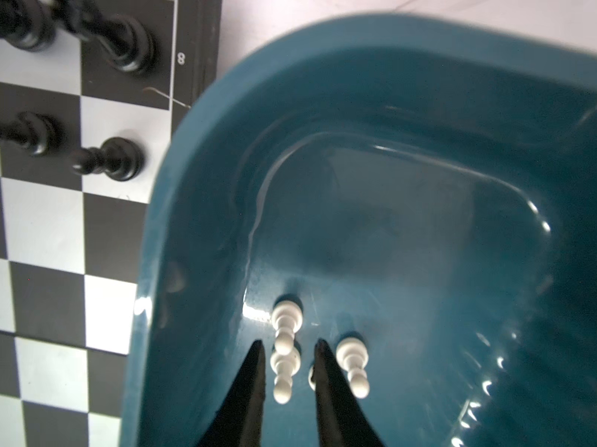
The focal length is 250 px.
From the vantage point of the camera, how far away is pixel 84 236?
0.343 feet

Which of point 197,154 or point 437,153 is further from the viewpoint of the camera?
point 437,153

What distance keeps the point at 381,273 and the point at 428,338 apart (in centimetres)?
4.2

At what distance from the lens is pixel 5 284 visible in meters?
0.111

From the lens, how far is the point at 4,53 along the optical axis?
8.7cm

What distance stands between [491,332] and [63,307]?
0.205m

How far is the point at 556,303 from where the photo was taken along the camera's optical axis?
4.62 inches

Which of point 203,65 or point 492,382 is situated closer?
point 203,65

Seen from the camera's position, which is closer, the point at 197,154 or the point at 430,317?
the point at 197,154

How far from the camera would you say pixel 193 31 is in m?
0.085

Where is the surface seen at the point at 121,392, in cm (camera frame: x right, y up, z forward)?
(-8.8, -7.8, 12.4)

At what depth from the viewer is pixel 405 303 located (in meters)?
0.127

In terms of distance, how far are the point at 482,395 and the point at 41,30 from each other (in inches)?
9.60

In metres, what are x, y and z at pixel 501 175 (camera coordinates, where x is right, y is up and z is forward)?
(0.085, 0.019, 0.109)

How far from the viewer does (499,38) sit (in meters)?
0.045

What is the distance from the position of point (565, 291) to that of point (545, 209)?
3.4cm

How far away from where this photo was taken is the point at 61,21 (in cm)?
6.3
